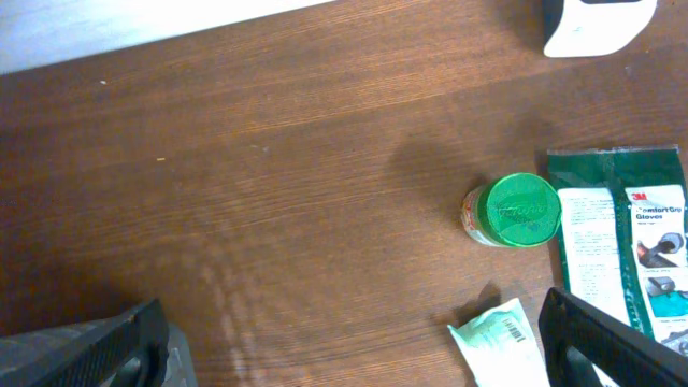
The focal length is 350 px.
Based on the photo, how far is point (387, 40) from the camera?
0.421 meters

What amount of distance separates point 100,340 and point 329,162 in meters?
0.345

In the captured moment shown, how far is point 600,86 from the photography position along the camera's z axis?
1.313 feet

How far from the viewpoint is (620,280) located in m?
0.354

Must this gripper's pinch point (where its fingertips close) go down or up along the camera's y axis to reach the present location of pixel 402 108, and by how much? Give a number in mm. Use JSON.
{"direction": "up", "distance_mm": 135}

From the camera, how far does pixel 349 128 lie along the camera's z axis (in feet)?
1.344

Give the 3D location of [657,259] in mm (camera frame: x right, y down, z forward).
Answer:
(323, 68, 356)

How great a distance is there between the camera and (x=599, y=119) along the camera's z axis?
15.56 inches

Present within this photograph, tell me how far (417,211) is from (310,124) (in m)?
0.161

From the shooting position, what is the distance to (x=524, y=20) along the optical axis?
1.363ft

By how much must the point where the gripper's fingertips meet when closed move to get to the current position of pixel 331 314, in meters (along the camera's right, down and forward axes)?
(-0.014, 0.098, 0.288)

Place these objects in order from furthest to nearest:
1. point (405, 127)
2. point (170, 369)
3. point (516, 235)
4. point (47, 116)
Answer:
point (47, 116), point (405, 127), point (516, 235), point (170, 369)

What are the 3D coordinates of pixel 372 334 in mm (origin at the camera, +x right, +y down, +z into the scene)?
(30, 153, 378)

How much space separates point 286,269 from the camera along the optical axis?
392 mm

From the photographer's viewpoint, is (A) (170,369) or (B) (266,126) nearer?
(A) (170,369)

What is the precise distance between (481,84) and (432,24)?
0.095m

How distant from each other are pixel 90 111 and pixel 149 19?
0.136 metres

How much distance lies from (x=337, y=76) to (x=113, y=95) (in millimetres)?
281

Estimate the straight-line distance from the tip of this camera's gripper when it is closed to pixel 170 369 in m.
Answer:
0.045

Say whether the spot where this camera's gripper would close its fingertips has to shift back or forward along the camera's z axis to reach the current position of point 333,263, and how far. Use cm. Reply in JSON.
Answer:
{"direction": "forward", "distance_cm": 29.5}

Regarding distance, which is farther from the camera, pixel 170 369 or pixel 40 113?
pixel 40 113

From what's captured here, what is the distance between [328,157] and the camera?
40.7 cm

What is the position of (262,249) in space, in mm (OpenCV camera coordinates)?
(-93, 63, 396)

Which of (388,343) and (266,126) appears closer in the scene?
(388,343)

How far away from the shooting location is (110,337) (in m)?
0.072

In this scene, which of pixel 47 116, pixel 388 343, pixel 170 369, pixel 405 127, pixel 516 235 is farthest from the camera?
pixel 47 116

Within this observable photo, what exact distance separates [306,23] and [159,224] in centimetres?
30.1
